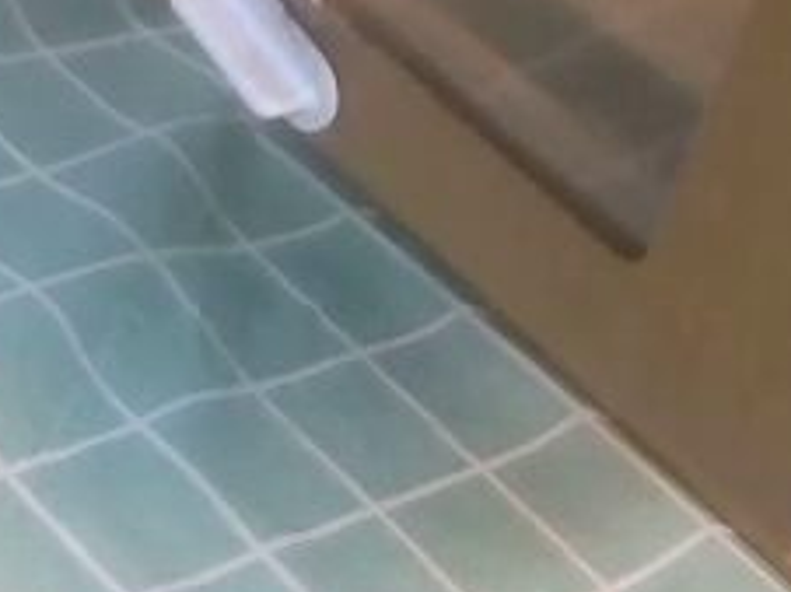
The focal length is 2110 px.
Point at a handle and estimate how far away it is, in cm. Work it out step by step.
Location: (253, 33)
Endpoints: (220, 72), (293, 17)
Apparent span = √((293 − 220)² + (72 − 17)²) = 91 px
Physical span ≈ 1.5 cm
Distance = focal length × physical span / apparent span = 2110 × 1.5 / 91 = 34.8 cm
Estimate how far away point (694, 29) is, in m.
0.316
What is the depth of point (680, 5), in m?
0.317
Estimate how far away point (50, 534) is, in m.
0.475
